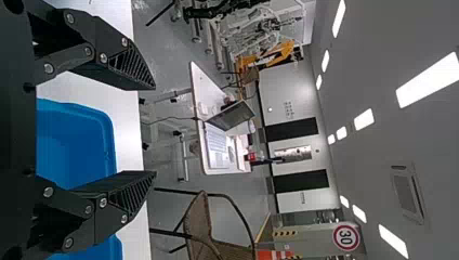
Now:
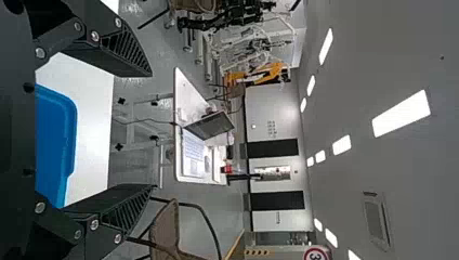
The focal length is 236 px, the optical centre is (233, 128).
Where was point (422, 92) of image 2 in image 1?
[452, 55]
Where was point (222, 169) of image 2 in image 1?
[245, 157]
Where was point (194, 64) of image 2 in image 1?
[204, 54]
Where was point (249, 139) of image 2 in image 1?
[266, 122]
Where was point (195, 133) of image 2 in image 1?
[217, 125]
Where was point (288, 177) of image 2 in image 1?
[309, 156]
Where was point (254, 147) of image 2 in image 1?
[273, 130]
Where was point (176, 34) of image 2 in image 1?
[184, 25]
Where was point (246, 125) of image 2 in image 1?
[262, 109]
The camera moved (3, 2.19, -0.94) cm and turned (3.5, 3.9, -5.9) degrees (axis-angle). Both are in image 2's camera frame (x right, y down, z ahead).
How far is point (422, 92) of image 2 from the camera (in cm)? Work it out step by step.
Match in image 1: (452, 55)
Lens distortion: small
Corrected for the turn = (452, 55) rotated by (-3.5, -3.9, 5.9) degrees = (426, 95)
Shift in x = 426 - 422 = 4 px, too small to triangulate
Estimated depth ~ 230.1 cm
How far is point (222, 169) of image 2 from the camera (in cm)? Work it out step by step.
Match in image 1: (245, 157)
Lens distortion: small
Corrected for the turn = (245, 157) rotated by (-3.5, -3.9, 5.9) degrees = (225, 172)
Shift in x = 225 - 222 = 3 px, too small to triangulate
Estimated depth ~ 201.6 cm
